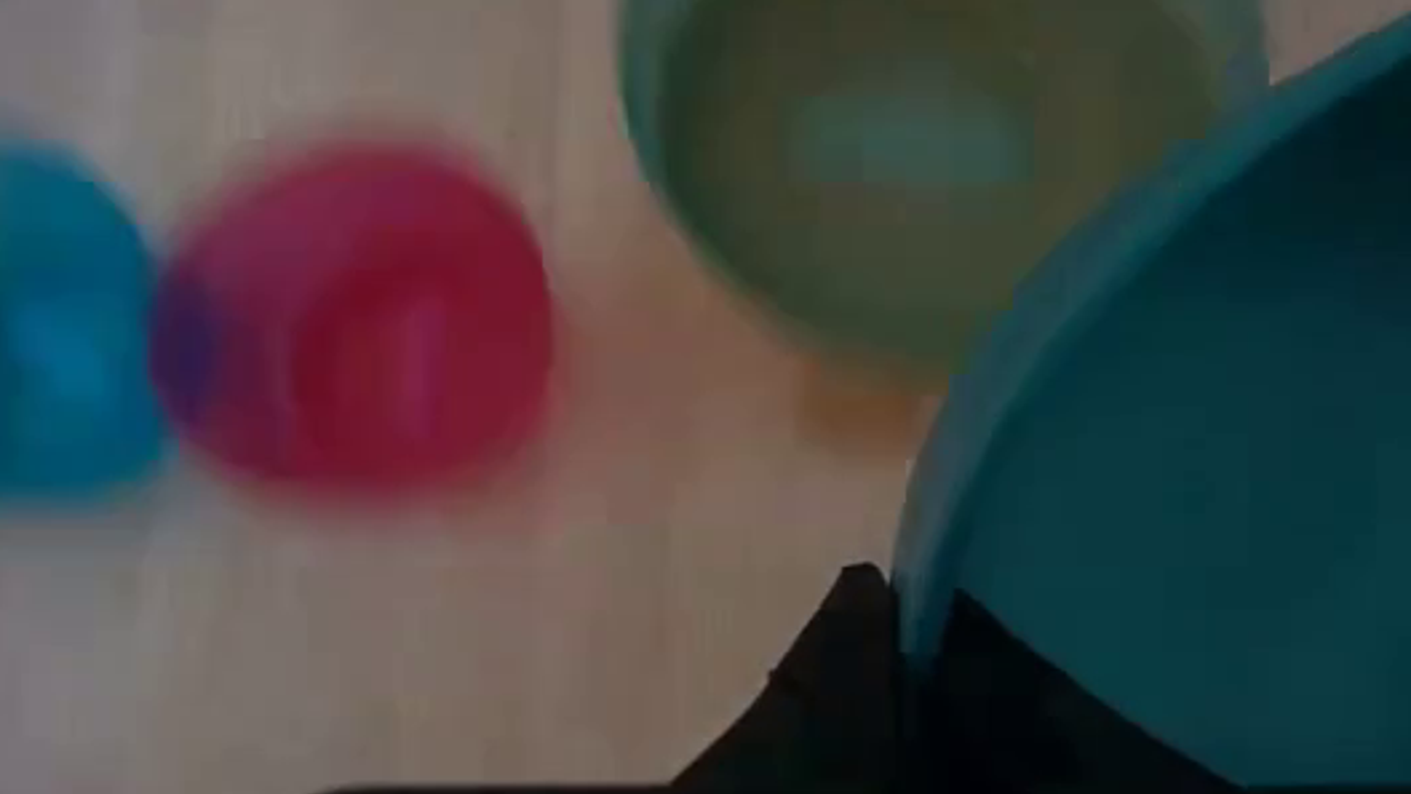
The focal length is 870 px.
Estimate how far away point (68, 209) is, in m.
0.28
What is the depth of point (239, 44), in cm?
32.1
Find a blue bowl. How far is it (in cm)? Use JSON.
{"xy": [62, 418], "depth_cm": 28.7}
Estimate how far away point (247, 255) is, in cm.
27.3
